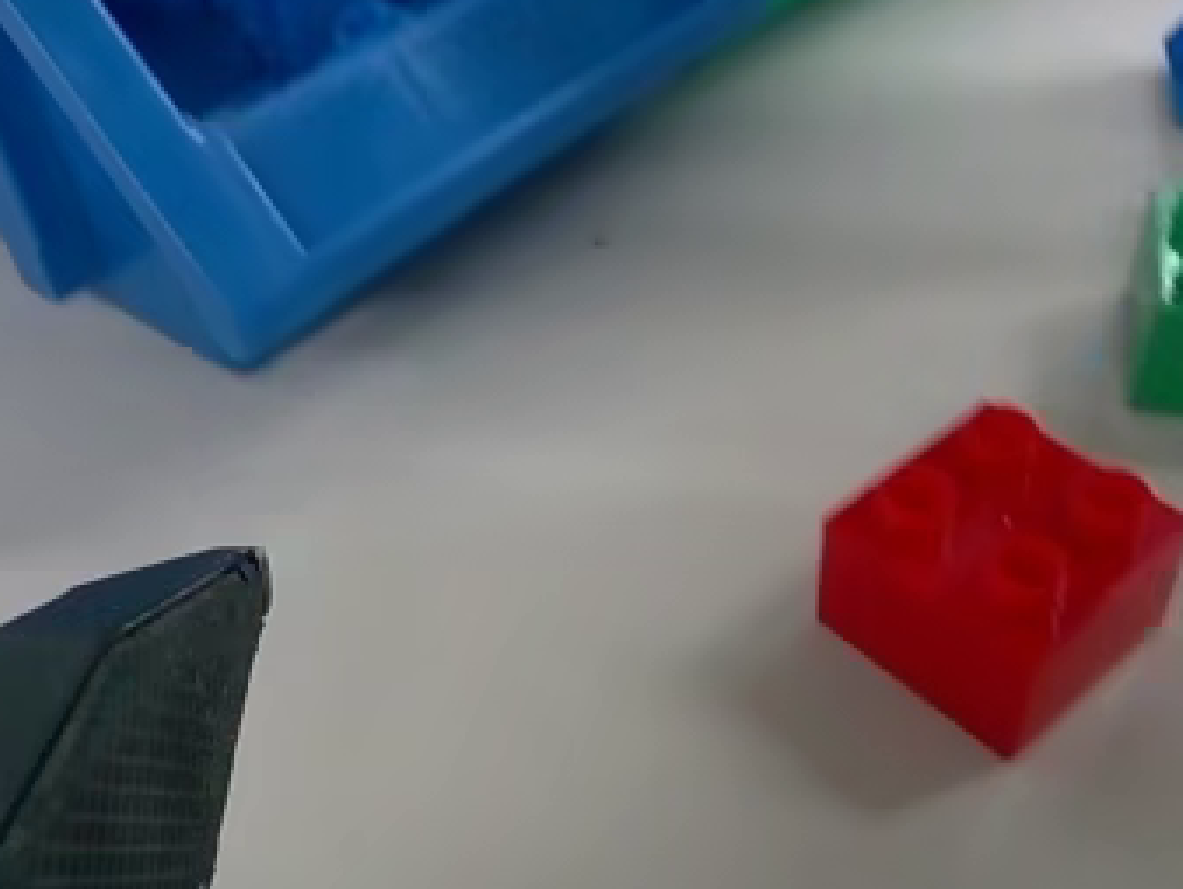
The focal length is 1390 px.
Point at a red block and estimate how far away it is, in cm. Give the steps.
Location: (1002, 568)
Edge pixels: (883, 479), (1126, 657)
Span in the image = √((1126 − 883)² + (657 − 479)²) = 301 px
Physical span ≈ 3.8 cm
Depth = focal length × physical span / span in the image = 1390 × 3.8 / 301 = 17.5 cm
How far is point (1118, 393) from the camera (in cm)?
21.5
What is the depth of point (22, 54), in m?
0.188
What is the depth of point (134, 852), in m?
0.075
